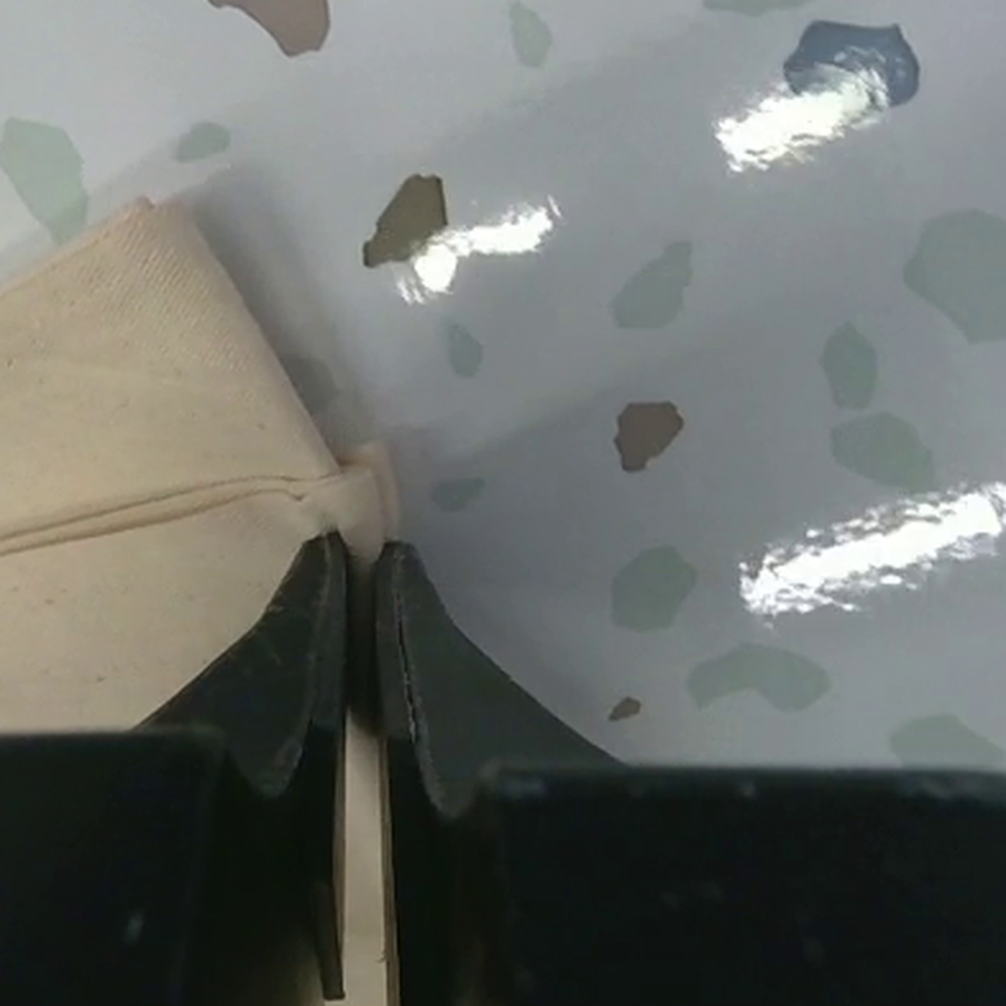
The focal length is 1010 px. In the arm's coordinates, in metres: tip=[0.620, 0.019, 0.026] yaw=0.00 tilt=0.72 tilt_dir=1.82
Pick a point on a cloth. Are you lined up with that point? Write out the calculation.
Cloth: at (14, 526)
Where the gripper would land if lowered straight down: (370, 558)
Error right in the image: about -0.058 m
Error up in the image: about 0.003 m
Image right, in the arm's axes = (cos(yaw), sin(yaw)) = (cos(0.00), sin(0.00)) = (1.000, 0.000)
Image up, in the arm's axes = (-sin(yaw), cos(yaw)) = (0.000, 1.000)
Move = error right * image right + error up * image up = -0.058 * (1.000, 0.000) + 0.003 * (0.000, 1.000) = (-0.058, 0.003) m
Target = tip + move = (0.620, 0.019) + (-0.058, 0.003) = (0.562, 0.022) m
Distance to move = sqrt((-0.058)^2 + 0.003^2) = 0.058 m
Lined up (within 0.02 m)? 0.058 >= 0.02, so no
